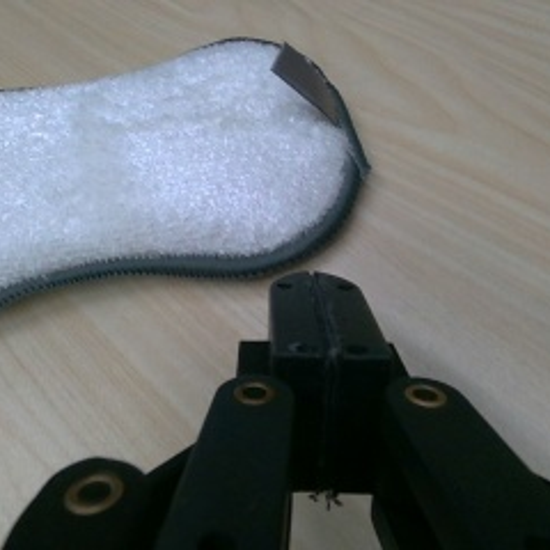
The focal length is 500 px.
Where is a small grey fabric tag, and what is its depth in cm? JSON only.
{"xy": [292, 67], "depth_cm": 16.5}
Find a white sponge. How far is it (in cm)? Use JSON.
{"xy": [168, 168], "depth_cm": 15.6}
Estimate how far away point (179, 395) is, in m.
0.139
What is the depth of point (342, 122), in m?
0.169
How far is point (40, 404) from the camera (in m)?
0.142
